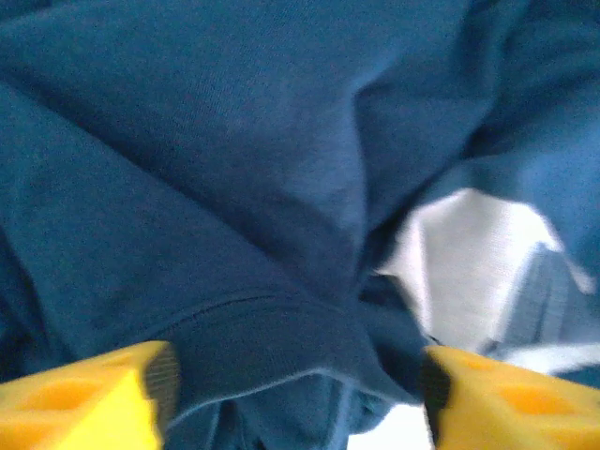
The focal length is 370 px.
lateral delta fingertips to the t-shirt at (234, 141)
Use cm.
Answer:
left 2.0 cm
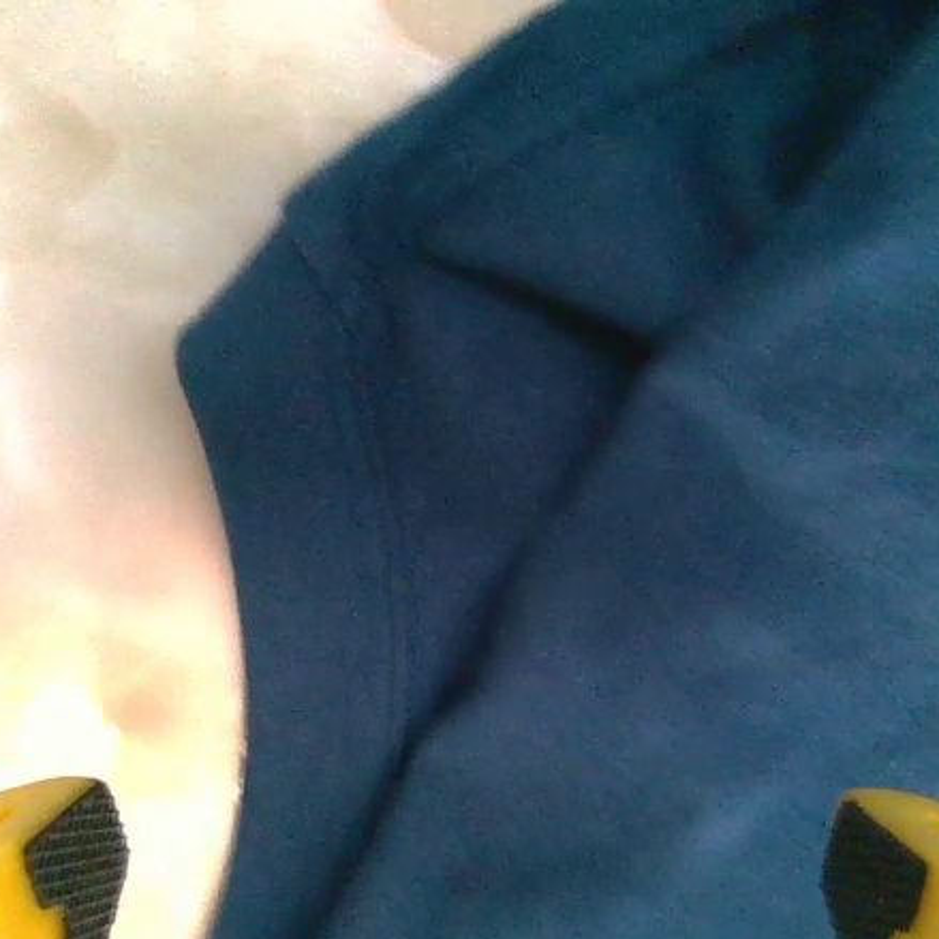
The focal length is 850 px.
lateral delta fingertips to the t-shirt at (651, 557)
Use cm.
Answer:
right 2.7 cm
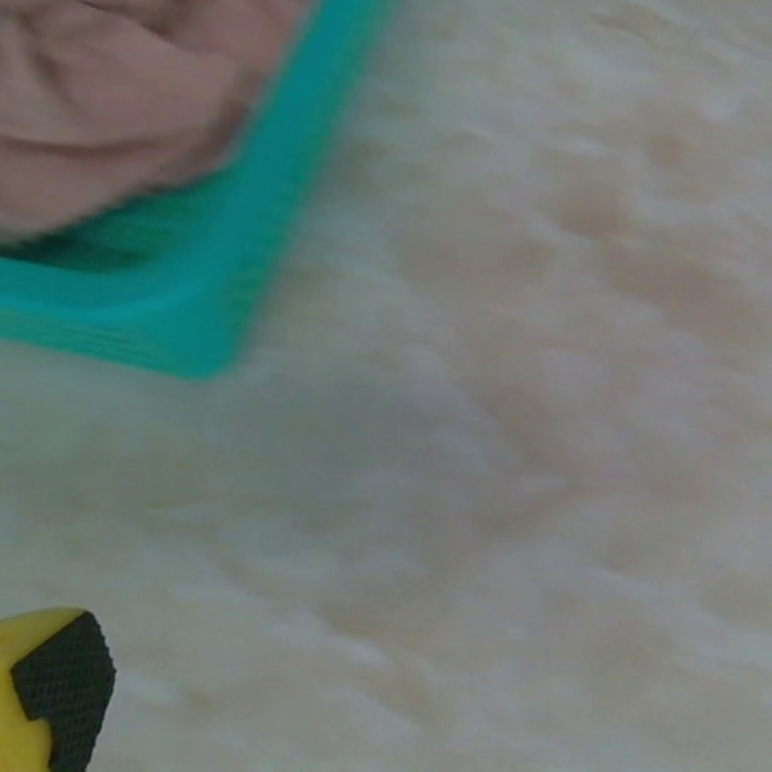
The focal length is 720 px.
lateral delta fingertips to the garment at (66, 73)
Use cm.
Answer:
left 17.5 cm
